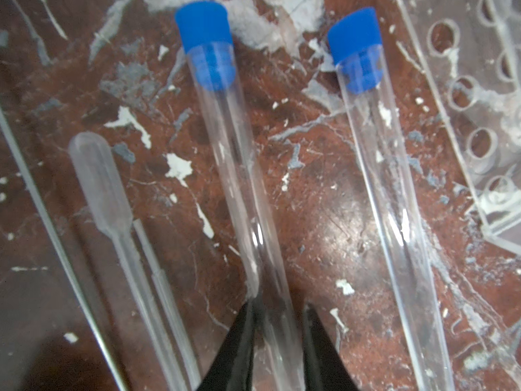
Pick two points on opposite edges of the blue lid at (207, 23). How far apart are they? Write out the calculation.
True size ≈ 1.6 cm
Opposite edges: (179, 29), (227, 20)
Size in the image = sqrt((227 - 179)^2 + (29 - 20)^2) = 49 px
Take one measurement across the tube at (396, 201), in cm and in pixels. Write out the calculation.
True size ≈ 1.8 cm
Opposite edges: (371, 207), (415, 197)
Size in the image = sqrt((415 - 371)^2 + (207 - 197)^2) = 45 px
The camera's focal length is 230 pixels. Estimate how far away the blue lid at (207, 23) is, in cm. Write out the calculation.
Distance = focal length * true size / size in the image = 230 * 1.6 / 49 = 7.5 cm
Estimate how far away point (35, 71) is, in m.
0.080
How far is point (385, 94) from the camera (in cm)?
8.5
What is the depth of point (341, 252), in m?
0.094
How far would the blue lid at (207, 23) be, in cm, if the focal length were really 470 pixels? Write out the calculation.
Distance = focal length * true size / size in the image = 470 * 1.6 / 49 = 15.3 cm
